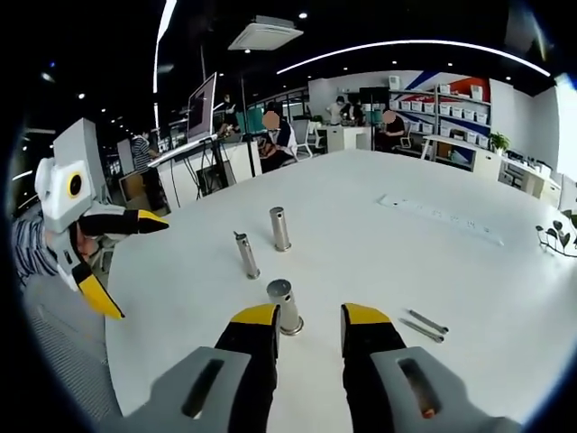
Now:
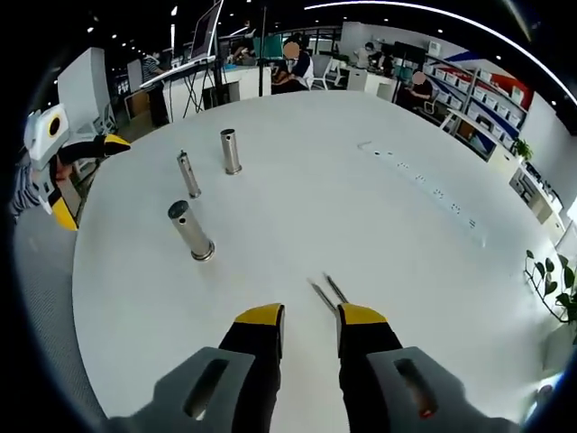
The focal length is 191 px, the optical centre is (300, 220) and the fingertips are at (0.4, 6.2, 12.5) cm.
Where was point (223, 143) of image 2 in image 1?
[272, 221]
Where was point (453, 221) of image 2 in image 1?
[473, 236]
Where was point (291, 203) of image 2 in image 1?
[351, 265]
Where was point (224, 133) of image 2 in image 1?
[273, 211]
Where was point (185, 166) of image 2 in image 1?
[246, 247]
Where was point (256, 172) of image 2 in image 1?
[306, 245]
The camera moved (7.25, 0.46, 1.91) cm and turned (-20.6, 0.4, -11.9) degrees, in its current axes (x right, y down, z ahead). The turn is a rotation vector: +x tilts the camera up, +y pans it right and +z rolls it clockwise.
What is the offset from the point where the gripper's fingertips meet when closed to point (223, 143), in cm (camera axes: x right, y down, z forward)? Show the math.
Same point in image 1: (272, 221)
Lens distortion: too large to triangulate
Estimated depth ≈ 22.2 cm
Right of the camera ≈ -10.2 cm
Down from the camera ≈ -10.1 cm
From the fingertips = (right, down, depth) − fingertips = (-10.2, -10.1, 22.2) − (0.4, 6.2, 12.5) = (-10.6, -16.3, 9.7) cm
Between the fingers? no
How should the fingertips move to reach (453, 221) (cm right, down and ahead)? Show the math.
Same point in image 1: (473, 236)
Lens distortion: too large to triangulate
Estimated depth ≈ 23.1 cm
Right of the camera ≈ 24.3 cm
Down from the camera ≈ 0.1 cm
From the fingertips = (right, down, depth) − fingertips = (24.3, 0.1, 23.1) − (0.4, 6.2, 12.5) = (23.9, -6.1, 10.6) cm
Between the fingers? no
